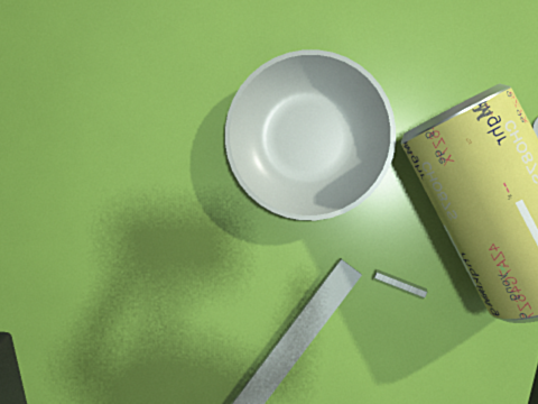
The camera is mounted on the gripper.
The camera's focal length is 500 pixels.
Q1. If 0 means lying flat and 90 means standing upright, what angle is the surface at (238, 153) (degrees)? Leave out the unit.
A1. 49

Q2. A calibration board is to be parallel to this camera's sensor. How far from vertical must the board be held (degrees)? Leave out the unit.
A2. 86

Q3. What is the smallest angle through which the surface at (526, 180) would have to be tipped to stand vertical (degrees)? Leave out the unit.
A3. 78

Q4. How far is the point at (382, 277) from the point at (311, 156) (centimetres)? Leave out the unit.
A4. 9.0

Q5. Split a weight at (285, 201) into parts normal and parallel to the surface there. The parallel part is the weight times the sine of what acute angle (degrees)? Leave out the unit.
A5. 45

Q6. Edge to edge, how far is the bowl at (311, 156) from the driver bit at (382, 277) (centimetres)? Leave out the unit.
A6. 4.6

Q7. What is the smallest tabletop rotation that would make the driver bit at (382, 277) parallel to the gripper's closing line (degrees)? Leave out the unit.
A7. 21

